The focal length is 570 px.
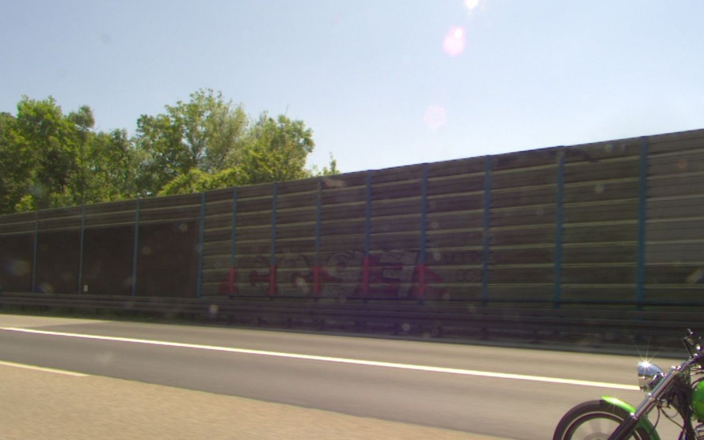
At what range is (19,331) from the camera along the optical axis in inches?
671

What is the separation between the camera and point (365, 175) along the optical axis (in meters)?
18.4

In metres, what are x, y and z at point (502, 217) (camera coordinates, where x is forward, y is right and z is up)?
(15.47, 4.17, 0.08)

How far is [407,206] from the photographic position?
17305 mm

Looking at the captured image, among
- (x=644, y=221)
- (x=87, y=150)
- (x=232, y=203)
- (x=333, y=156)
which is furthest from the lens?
(x=87, y=150)

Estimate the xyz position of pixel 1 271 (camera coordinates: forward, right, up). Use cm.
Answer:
(3107, -1850, -272)

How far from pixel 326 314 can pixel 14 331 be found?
9.10m

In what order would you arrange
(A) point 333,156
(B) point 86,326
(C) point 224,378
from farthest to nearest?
(A) point 333,156
(B) point 86,326
(C) point 224,378

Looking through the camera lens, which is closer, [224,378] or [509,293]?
[224,378]

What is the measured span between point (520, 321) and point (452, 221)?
3.97 metres

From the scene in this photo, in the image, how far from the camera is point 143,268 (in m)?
24.4

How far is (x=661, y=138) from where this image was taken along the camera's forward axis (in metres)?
13.4

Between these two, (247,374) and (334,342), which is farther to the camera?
(334,342)

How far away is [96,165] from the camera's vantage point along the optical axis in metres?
40.4

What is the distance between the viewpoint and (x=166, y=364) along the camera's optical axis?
33.1ft

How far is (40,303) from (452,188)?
20004mm

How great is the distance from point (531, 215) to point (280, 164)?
13.4 meters

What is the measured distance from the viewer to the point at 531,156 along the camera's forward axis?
15.2 meters

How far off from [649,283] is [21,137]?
39.4m

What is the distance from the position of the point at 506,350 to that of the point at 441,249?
4.66 m

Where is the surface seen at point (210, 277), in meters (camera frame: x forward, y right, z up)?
(22.14, -5.44, -2.16)

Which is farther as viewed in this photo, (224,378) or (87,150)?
(87,150)

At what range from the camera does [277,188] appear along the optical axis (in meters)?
20.5
